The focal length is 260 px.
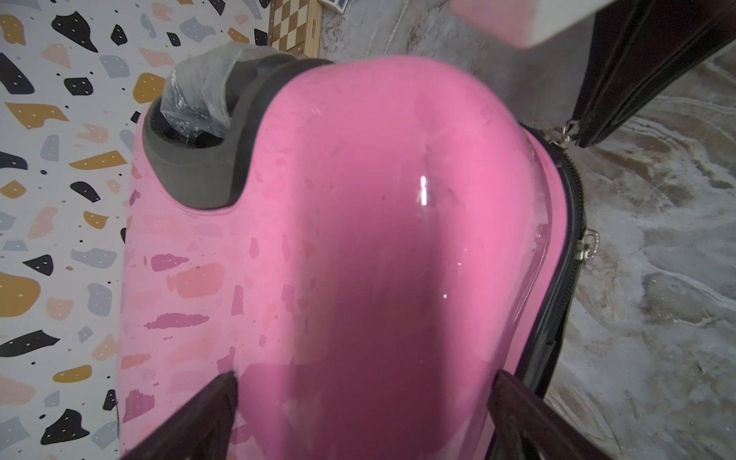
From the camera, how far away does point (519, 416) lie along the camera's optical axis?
74mm

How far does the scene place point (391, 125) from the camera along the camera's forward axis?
7.0 centimetres

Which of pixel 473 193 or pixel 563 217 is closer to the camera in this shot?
pixel 473 193

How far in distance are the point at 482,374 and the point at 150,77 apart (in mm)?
569

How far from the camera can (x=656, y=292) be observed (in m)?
0.182

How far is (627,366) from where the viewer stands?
191 millimetres

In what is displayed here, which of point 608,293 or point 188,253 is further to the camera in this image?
point 608,293

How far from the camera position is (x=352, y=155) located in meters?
0.073

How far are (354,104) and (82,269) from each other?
47.5 centimetres

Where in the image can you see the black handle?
(206, 103)

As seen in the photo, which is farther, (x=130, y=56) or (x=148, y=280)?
(x=130, y=56)

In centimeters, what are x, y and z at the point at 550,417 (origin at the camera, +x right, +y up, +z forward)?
(4.9, -4.5, 6.8)

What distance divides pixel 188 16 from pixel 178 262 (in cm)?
53.2

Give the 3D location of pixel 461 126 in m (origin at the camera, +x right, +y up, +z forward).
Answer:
(0.025, 0.027, 0.067)

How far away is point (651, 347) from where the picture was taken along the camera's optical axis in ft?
0.602

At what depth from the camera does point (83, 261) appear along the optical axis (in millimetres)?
349

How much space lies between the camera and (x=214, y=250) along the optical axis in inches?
4.47

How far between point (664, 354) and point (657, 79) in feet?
0.606
